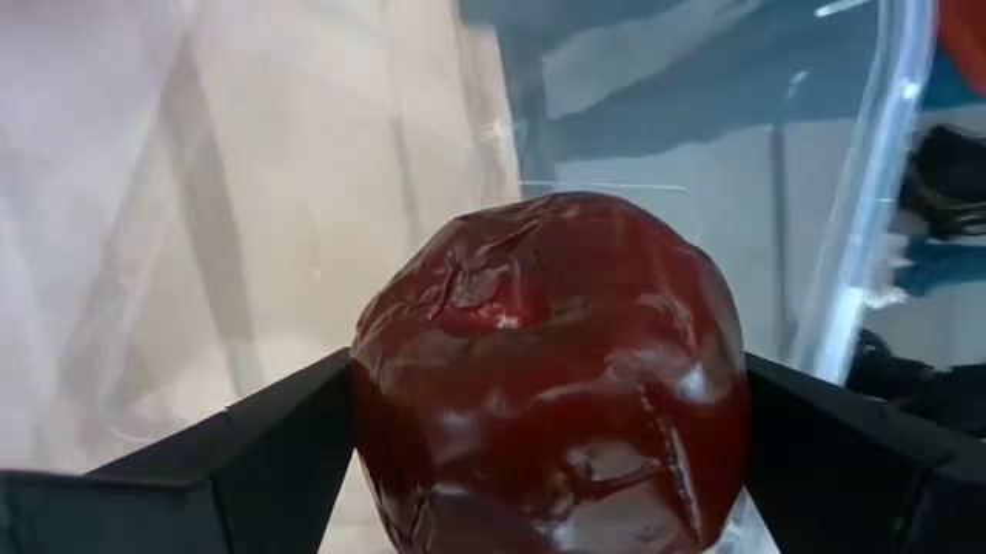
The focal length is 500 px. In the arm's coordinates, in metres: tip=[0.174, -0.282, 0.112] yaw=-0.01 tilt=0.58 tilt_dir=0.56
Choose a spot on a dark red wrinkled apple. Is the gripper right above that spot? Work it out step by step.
Dark red wrinkled apple: at (547, 387)
Where the gripper would land: (542, 369)
Offset right in the image ≈ -0.022 m
Offset up in the image ≈ 0.007 m, ignoring height (the point only appears below the landing spot because of the viewpoint)
Image right, in the arm's axes = (cos(yaw), sin(yaw)) = (cos(-0.01), sin(-0.01)) = (1.000, -0.010)
Image up, in the arm's axes = (-sin(yaw), cos(yaw)) = (0.010, 1.000)
Move = offset right * image right + offset up * image up = -0.022 * (1.000, -0.010) + 0.007 * (0.010, 1.000) = (-0.022, 0.007) m
New position = tip + move = (0.174, -0.282) + (-0.022, 0.007) = (0.152, -0.275) m
Length of the move = sqrt((-0.022)^2 + 0.007^2) = 0.023 m
Lined up (within 0.02 m)? 0.023 >= 0.02, so no
